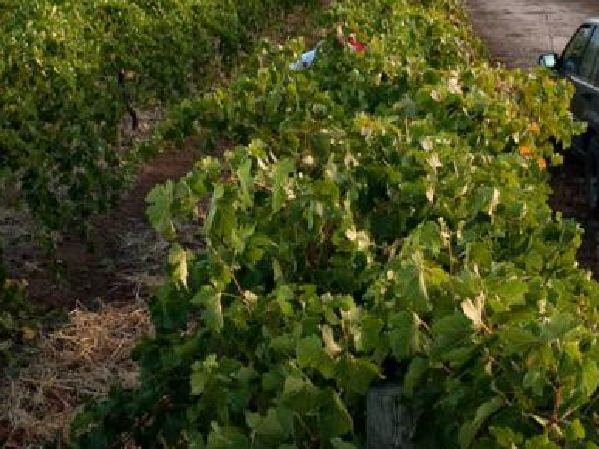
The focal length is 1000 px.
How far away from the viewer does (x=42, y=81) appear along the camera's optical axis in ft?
27.8

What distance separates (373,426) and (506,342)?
39 cm

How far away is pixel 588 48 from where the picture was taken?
387 inches

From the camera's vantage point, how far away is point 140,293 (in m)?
7.73

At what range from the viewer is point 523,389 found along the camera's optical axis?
2342mm

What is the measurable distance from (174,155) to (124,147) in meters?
0.62

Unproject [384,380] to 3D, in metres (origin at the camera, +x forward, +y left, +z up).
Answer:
(2.56, -0.21, -0.39)

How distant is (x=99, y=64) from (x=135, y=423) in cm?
676

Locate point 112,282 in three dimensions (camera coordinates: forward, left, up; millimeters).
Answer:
(8021, 1484, -450)

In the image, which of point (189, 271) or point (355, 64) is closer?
point (189, 271)

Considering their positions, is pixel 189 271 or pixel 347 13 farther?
pixel 347 13

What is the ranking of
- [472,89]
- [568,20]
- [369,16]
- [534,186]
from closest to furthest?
[534,186], [472,89], [369,16], [568,20]

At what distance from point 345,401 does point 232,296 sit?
67cm

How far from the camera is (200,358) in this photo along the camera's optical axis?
3.22 metres

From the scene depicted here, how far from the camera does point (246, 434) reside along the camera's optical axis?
2.73 metres

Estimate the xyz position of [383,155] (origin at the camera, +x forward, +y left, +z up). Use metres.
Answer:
(4.30, -0.36, 0.30)

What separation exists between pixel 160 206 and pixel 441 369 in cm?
127

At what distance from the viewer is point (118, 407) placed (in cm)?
345

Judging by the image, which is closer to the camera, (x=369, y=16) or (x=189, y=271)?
(x=189, y=271)

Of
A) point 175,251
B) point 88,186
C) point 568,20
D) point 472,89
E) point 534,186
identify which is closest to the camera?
point 175,251

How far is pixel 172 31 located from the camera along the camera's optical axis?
12.4 m

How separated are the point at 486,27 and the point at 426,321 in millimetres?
24050

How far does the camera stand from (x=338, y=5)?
12.2 metres
